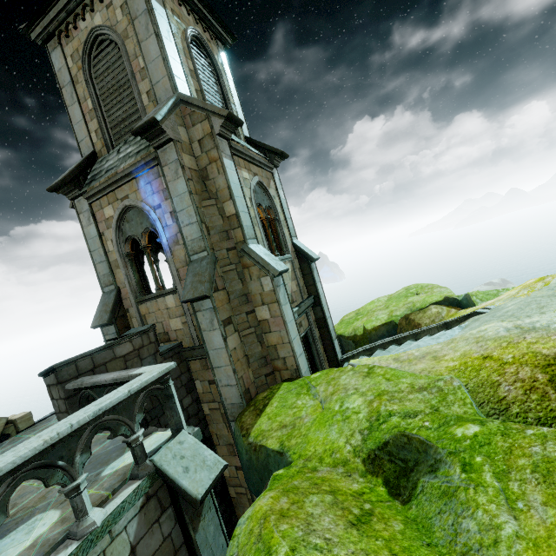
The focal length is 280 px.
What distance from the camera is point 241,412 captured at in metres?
7.57

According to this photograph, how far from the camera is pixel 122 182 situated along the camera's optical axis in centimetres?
877

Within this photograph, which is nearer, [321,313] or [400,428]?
[400,428]

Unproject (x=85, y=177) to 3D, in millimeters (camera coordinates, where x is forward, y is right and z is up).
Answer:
(9695, -6711, 3499)

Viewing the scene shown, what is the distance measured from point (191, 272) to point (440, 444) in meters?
6.84

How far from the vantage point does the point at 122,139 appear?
973 centimetres

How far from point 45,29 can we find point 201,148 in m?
7.86

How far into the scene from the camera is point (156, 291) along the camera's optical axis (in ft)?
30.1

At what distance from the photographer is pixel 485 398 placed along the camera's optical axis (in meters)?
4.10

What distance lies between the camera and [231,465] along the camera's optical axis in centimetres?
902

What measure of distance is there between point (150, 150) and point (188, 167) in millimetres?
1291

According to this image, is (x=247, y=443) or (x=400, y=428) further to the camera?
(x=247, y=443)

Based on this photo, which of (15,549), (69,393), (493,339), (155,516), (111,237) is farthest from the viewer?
(111,237)

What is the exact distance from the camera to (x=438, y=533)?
2.95 m

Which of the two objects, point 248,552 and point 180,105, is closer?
point 248,552

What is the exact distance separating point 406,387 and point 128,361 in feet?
21.7

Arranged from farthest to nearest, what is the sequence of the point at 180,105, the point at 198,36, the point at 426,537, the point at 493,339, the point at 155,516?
the point at 198,36 > the point at 180,105 > the point at 493,339 > the point at 155,516 > the point at 426,537

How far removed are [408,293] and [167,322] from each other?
11.0m

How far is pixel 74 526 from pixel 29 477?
90 centimetres

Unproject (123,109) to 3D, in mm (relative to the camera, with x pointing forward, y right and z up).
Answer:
(9516, -5278, 5754)

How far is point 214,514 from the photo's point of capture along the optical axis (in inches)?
189

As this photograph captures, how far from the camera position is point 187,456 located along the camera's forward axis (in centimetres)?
454

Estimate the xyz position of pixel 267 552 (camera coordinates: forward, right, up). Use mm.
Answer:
(2920, -114, -2888)
